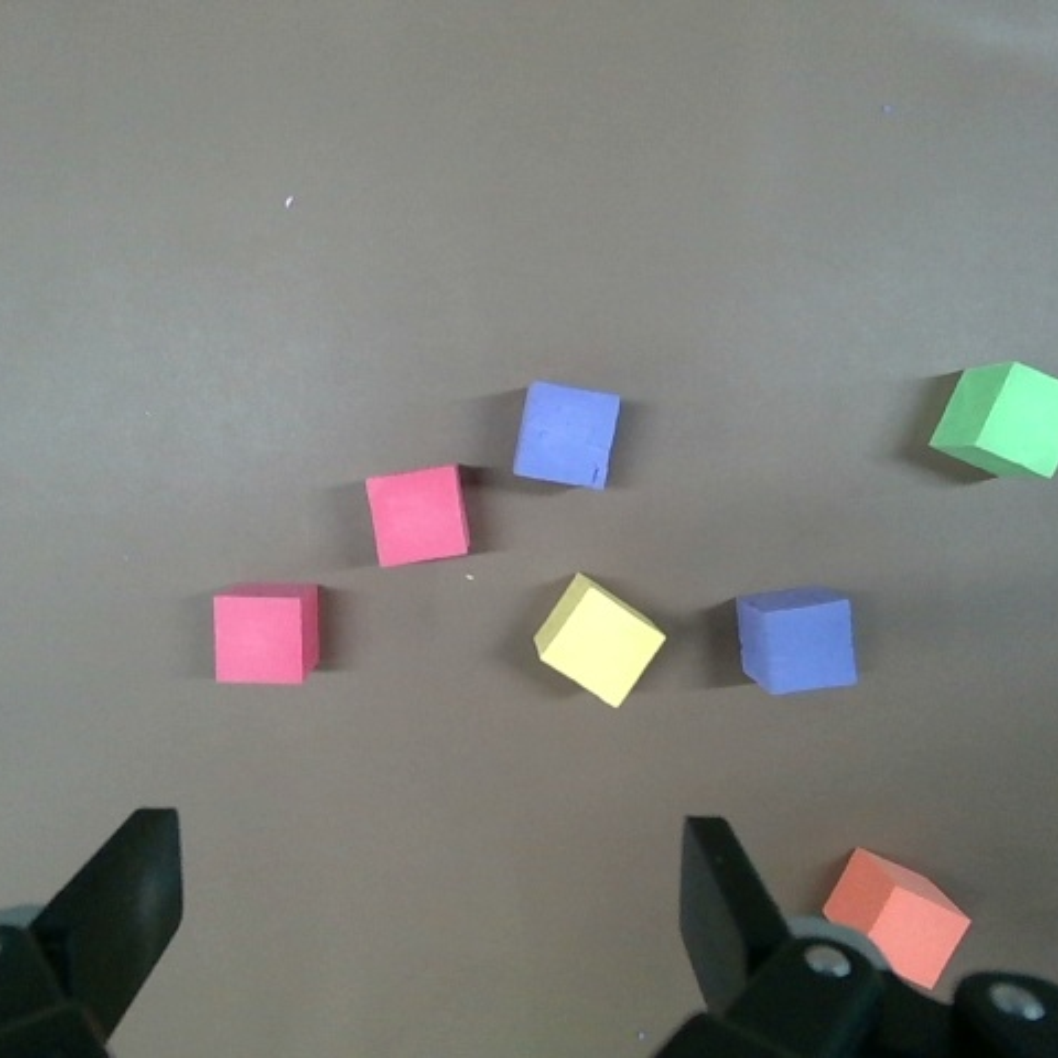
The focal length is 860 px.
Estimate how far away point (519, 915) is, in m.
0.659
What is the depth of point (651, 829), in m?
0.651
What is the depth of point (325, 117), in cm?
59.4
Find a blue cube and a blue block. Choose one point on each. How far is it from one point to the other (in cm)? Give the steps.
Blue cube: pixel (794, 633), depth ≈ 57.5 cm
Blue block: pixel (569, 424), depth ≈ 55.8 cm
Gap across the image ≈ 20.7 cm
Depth gap = 57.5 − 55.8 = 1.7 cm
Total distance = √(gap across the image² + depth gap²) = √(20.7² + 1.7²) = 20.8 cm
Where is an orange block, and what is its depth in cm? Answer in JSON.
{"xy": [887, 902], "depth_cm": 59.4}
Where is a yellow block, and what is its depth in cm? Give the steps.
Location: (598, 640)
Edge pixels: (553, 611), (640, 671)
Size in pixels = √((640 − 553)² + (671 − 611)²) = 106 px
Real size ≈ 7.2 cm
Distance = focal length × real size / size in pixels = 860 × 7.2 / 106 = 58.4 cm
